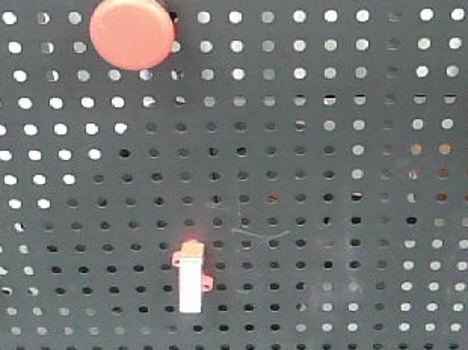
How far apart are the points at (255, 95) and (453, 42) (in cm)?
10.5
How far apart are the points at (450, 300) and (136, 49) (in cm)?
24.5
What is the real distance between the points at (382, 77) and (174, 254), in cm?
16.1
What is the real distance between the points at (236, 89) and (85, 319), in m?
0.184
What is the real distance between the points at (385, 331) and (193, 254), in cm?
13.2
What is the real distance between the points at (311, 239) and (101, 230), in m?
0.120
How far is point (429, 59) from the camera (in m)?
0.379
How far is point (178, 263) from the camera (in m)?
0.429
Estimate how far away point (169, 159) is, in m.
0.404
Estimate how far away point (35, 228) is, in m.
0.424
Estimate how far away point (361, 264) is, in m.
0.438
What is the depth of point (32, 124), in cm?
39.3
